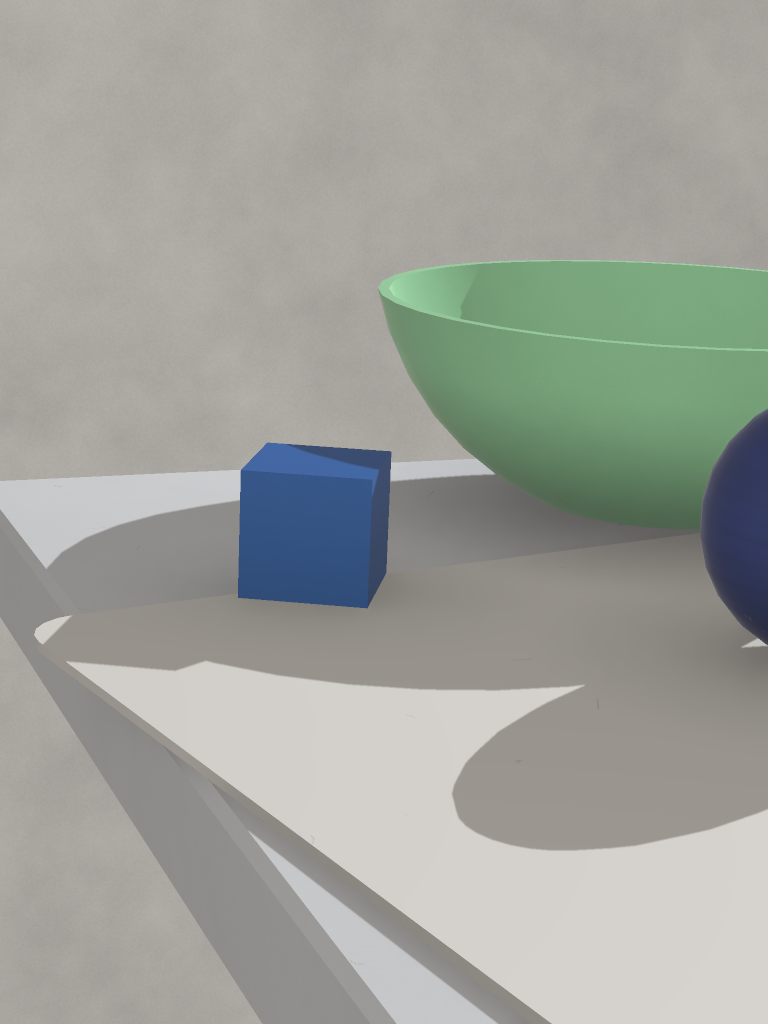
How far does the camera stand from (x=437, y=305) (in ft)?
1.913

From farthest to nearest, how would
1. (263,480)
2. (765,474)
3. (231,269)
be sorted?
(231,269) → (263,480) → (765,474)

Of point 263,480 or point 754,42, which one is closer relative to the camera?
point 263,480

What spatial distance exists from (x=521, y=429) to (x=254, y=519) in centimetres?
8.5

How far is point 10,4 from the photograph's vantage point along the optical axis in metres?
0.748

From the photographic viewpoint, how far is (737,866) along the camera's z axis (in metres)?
0.319

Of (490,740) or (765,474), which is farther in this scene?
(765,474)

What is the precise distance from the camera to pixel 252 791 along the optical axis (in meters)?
0.341

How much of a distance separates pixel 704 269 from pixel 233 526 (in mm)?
184

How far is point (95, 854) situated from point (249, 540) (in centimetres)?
43.1

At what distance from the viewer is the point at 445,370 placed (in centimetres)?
50.6

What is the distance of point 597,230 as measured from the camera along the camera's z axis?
2.810 ft

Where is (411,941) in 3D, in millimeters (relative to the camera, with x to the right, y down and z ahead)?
(4, 62, 294)

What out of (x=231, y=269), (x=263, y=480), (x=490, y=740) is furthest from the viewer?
(x=231, y=269)

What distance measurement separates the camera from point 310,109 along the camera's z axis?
799mm

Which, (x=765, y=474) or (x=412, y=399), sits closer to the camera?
(x=765, y=474)

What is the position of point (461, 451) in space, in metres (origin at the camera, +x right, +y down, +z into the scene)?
(0.033, -0.026, 0.859)

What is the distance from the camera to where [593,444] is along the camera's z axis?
0.490 metres

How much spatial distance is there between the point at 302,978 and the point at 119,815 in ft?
1.819

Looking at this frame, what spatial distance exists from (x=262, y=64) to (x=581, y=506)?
13.11 inches

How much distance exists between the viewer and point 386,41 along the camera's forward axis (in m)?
0.803

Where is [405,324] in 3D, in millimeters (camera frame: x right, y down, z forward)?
(5, -48, 516)
